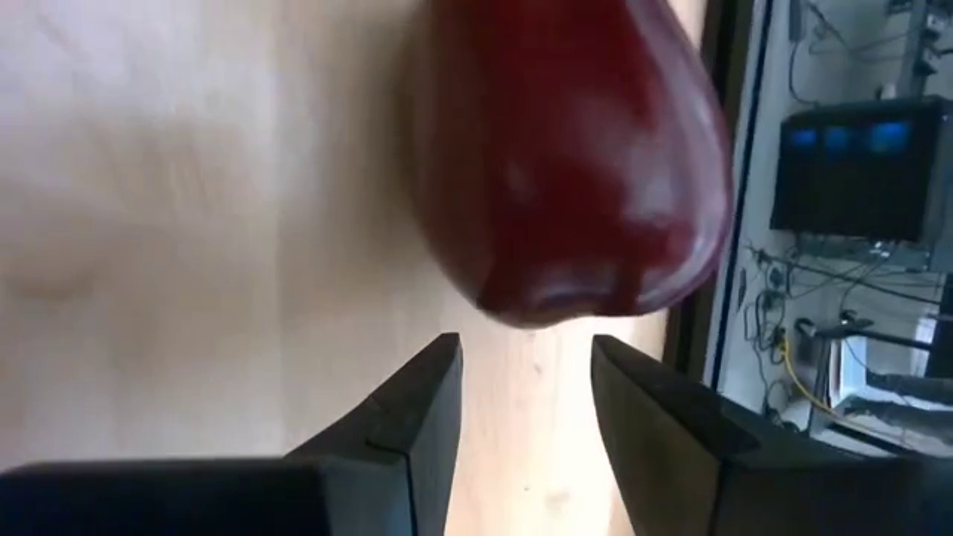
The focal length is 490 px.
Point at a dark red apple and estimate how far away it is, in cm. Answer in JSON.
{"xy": [574, 180], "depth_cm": 9.4}
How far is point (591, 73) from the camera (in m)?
0.092
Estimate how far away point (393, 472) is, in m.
0.058
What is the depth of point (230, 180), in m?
0.106
